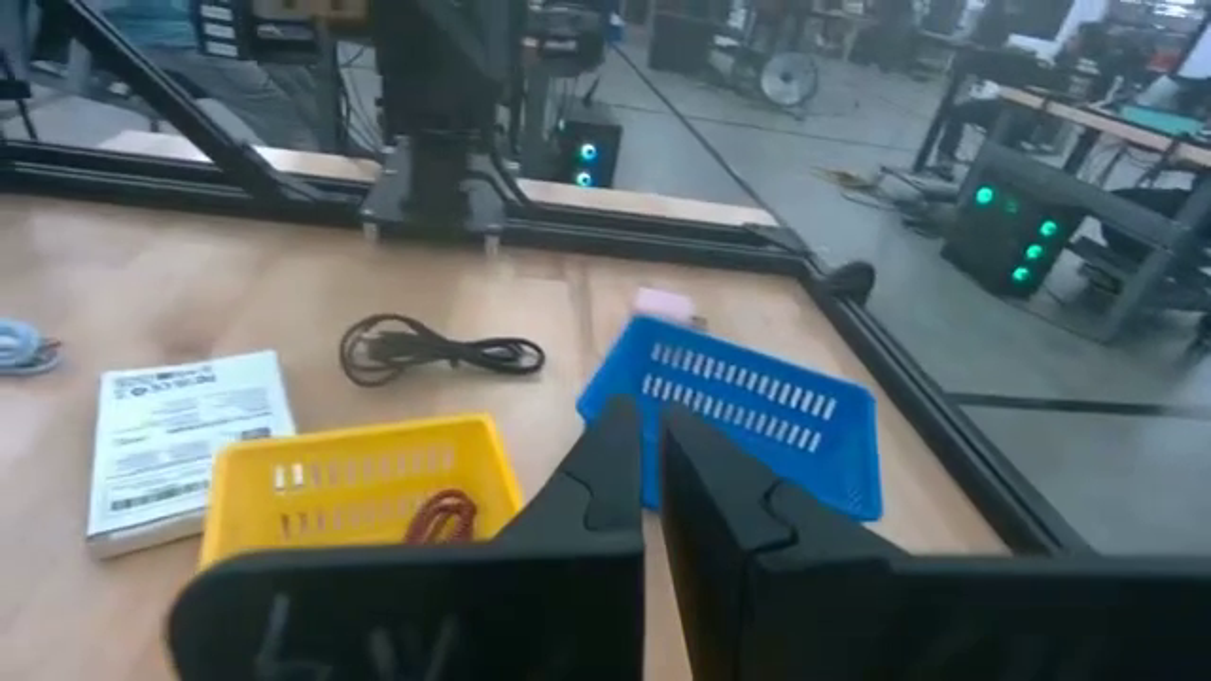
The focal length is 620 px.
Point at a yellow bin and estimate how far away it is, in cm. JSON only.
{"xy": [330, 488], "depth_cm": 26.8}
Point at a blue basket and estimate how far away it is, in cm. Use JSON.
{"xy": [797, 415], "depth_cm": 38.2}
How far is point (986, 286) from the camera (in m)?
3.157
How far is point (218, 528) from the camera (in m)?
0.215
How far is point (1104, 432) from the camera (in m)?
2.177
